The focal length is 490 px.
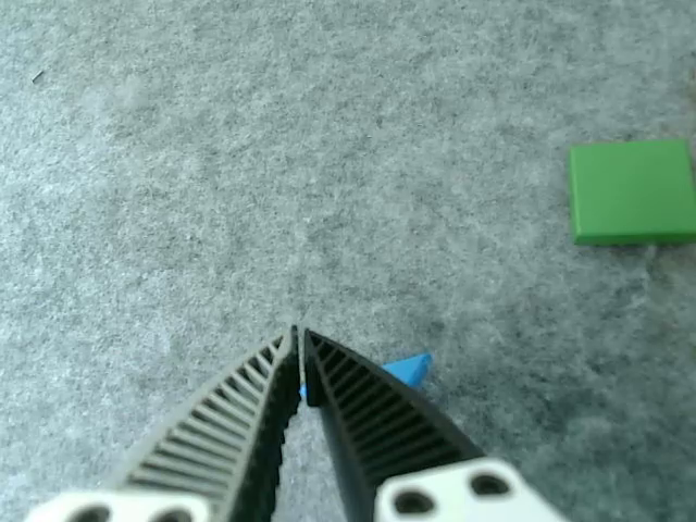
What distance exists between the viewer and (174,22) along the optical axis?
0.27m

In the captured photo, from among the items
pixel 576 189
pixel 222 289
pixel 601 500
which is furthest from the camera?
pixel 222 289

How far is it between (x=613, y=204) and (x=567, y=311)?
0.123 feet

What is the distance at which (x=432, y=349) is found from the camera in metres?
0.17

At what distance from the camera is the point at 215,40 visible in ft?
0.83

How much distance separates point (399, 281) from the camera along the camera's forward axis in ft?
0.60

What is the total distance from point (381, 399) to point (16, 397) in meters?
0.19

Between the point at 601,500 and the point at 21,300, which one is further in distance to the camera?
the point at 21,300

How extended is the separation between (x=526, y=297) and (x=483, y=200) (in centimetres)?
4.0

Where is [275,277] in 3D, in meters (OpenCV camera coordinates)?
(-0.028, 0.006, 0.198)

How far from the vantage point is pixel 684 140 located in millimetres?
159

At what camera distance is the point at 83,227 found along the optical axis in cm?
23.7

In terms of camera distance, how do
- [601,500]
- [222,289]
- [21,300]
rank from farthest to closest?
1. [21,300]
2. [222,289]
3. [601,500]

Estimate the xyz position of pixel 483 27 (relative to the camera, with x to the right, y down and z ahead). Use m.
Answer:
(0.058, -0.099, 0.209)

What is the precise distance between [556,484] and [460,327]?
0.06 metres

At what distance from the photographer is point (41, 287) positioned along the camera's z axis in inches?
9.10

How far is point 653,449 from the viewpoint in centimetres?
14.4

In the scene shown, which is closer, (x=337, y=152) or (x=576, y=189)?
(x=576, y=189)

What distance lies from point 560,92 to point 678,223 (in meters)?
0.07

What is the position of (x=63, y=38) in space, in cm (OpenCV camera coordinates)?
(-16.8, -13.3, 29.2)

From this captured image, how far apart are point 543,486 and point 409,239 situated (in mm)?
92

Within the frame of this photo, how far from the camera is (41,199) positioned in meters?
0.25

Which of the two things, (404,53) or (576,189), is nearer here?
(576,189)
